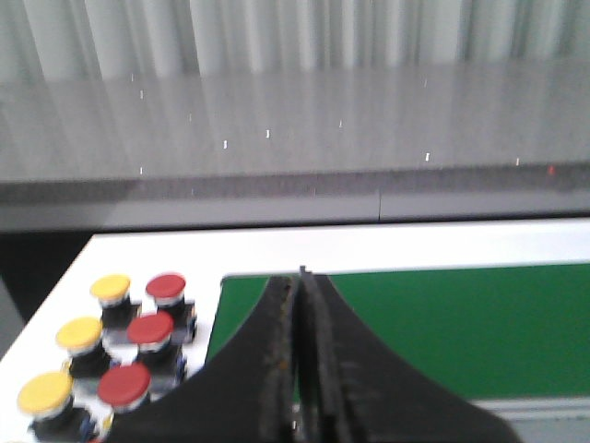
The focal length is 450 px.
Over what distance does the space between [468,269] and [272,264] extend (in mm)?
241

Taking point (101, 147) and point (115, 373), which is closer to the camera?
point (115, 373)

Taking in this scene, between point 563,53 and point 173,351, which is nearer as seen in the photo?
point 173,351

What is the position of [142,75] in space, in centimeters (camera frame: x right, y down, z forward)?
(-37.5, -30.7, 111.1)

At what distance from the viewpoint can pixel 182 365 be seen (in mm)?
416

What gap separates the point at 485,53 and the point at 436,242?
0.70 m

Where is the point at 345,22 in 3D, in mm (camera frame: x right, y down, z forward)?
(112, -404, 1032)

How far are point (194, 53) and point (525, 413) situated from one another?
1.00 metres

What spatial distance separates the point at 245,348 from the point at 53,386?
0.33m

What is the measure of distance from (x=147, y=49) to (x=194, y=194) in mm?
604

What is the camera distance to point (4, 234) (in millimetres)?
678

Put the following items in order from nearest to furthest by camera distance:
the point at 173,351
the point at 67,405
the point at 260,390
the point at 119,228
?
the point at 260,390, the point at 67,405, the point at 173,351, the point at 119,228

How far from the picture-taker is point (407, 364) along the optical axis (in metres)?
0.07

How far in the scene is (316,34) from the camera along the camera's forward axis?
3.425 feet

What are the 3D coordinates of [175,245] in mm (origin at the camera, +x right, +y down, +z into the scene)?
(-167, 61, 628)

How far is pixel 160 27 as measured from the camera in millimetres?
1028

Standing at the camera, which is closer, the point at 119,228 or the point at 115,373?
the point at 115,373

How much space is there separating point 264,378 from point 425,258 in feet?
1.73

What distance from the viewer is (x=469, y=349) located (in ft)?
1.17

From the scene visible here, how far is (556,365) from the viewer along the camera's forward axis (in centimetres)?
33.6

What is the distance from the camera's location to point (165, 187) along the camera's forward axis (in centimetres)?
61.9

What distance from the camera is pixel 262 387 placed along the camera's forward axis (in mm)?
67

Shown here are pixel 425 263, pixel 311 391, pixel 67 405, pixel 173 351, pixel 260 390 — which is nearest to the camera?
pixel 260 390
